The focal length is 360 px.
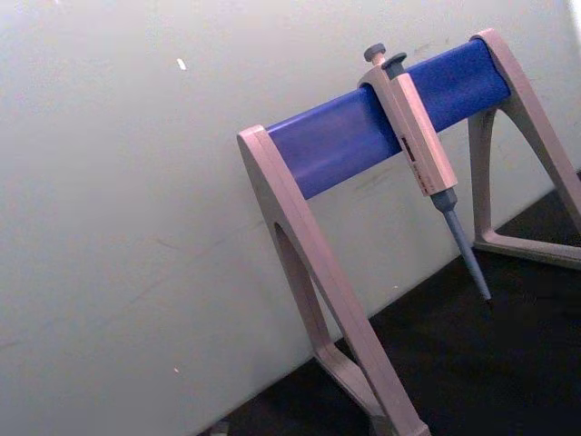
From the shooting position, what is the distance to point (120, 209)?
34.9cm

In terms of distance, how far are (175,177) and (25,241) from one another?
0.481 feet

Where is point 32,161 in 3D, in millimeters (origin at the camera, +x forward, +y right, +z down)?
(317, -233, -46)

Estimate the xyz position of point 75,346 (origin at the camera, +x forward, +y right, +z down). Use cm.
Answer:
(36.0, -22.0, 13.6)

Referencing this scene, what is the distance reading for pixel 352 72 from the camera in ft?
1.303

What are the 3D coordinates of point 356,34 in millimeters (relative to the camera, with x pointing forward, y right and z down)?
(392, 71, -195)

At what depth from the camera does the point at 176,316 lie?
387mm

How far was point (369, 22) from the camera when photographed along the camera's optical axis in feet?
1.292

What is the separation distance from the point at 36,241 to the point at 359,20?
1.302 feet

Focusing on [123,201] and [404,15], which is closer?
[123,201]

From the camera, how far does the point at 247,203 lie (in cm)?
38.7

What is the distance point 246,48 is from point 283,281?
254 millimetres

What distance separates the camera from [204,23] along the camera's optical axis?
0.338 metres

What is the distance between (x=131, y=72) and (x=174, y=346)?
28.5 cm

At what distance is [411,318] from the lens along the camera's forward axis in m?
0.377

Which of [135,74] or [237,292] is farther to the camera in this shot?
[237,292]

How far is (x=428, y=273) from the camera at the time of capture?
465 mm

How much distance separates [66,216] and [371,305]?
35.1 centimetres

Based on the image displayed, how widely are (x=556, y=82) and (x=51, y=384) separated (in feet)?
2.332

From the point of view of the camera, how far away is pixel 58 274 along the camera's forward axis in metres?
0.342

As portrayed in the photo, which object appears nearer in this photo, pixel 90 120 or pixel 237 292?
pixel 90 120
